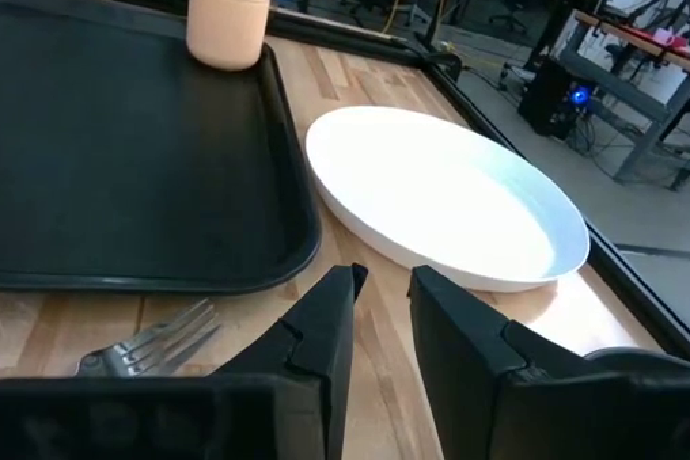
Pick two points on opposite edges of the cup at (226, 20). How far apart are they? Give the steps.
Real size ~ 8.5 cm
Edge pixels: (187, 13), (265, 27)
Apparent size = sqrt((265 - 187)**2 + (27 - 13)**2) = 79 px
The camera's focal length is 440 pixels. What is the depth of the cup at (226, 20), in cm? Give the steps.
Distance from the camera = focal length * real size / apparent size = 440 * 8.5 / 79 = 47.3 cm
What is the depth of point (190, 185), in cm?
33.7
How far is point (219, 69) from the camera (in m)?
0.515
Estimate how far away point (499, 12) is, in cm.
506.8
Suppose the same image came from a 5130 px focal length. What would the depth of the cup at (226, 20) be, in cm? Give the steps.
Distance from the camera = focal length * real size / apparent size = 5130 * 8.5 / 79 = 552.0 cm
